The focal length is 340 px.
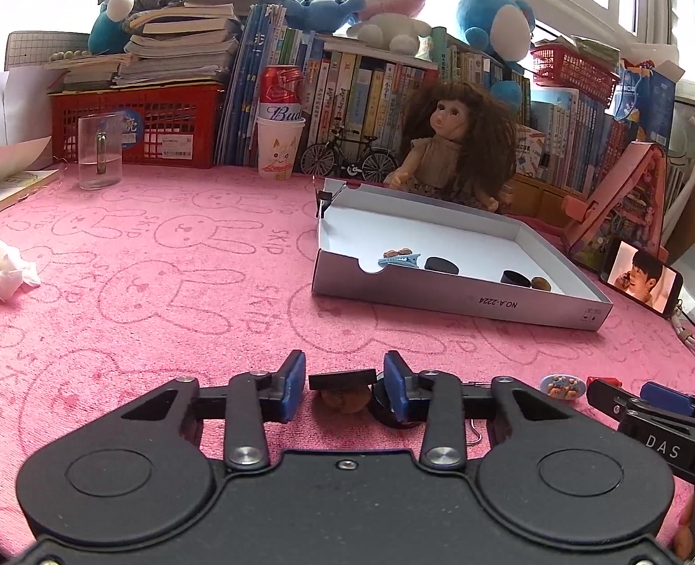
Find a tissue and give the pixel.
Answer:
(7, 272)

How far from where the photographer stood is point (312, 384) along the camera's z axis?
5.89 inches

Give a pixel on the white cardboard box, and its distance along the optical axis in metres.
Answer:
(457, 303), 0.253 metres

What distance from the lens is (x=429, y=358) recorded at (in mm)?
209

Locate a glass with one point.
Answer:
[99, 152]

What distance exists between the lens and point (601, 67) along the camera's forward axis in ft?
1.55

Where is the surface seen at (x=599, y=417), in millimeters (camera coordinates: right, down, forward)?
(182, 99, 179)

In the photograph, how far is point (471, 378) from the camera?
0.20 metres

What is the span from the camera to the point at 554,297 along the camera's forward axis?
25.5 centimetres

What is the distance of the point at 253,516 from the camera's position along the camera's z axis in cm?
4.4

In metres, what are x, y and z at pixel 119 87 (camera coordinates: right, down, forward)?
(-0.397, -0.337, 0.411)

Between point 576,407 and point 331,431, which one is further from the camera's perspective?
point 576,407

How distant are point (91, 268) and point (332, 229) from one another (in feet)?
0.79

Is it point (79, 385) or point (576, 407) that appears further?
point (576, 407)

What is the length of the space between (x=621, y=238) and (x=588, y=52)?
1.343 ft

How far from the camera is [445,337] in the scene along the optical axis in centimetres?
23.1

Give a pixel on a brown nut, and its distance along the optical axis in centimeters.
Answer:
(342, 398), 15.3 centimeters

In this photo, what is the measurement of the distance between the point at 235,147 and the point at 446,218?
14.68 inches

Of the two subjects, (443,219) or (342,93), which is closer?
(443,219)

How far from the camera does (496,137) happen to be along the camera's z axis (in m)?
0.44

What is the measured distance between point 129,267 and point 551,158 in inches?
28.67

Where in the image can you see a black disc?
(388, 414)
